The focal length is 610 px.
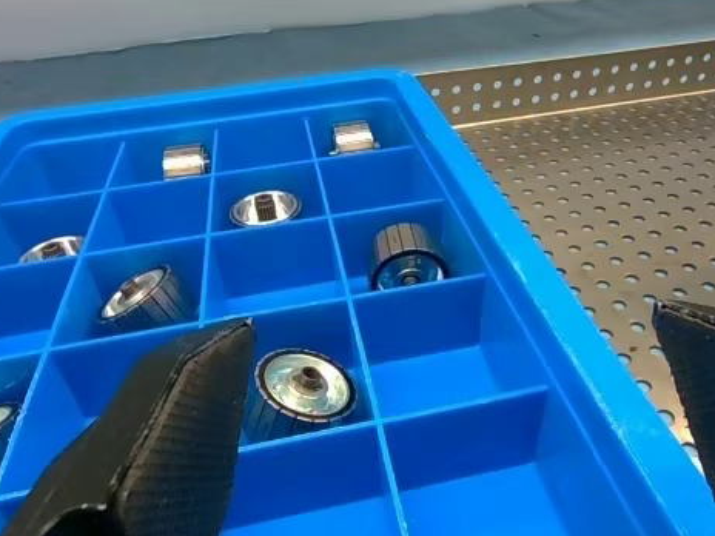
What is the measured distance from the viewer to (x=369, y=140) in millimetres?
349

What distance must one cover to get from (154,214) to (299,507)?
0.587ft

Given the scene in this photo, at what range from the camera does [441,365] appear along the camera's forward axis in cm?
24.6

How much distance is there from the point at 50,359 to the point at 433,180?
6.94 inches

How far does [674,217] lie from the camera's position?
1.056 feet

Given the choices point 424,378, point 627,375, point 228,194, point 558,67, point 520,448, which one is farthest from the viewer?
point 558,67

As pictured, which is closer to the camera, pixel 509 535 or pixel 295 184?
pixel 509 535

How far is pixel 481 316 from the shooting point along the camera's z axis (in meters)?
0.24

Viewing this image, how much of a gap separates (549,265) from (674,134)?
268 mm

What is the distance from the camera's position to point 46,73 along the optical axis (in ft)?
1.96

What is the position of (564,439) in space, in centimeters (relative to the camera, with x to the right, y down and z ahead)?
(6.1, 5.1, 17.8)

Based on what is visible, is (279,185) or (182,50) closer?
(279,185)

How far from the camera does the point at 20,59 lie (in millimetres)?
636

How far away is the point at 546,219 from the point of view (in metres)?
0.33

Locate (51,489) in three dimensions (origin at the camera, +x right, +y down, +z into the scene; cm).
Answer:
(-3.1, 2.2, 6.4)

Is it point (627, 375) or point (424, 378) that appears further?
point (424, 378)

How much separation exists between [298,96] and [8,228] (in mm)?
170

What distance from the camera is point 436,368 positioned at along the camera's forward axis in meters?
0.24

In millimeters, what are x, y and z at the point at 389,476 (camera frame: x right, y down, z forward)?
(9, 57, 169)

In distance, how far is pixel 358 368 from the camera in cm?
22.1

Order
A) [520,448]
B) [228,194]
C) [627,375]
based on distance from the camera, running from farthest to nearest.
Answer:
[228,194] → [520,448] → [627,375]

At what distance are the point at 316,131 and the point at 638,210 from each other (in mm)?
192

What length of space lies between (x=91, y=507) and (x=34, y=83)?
0.61m
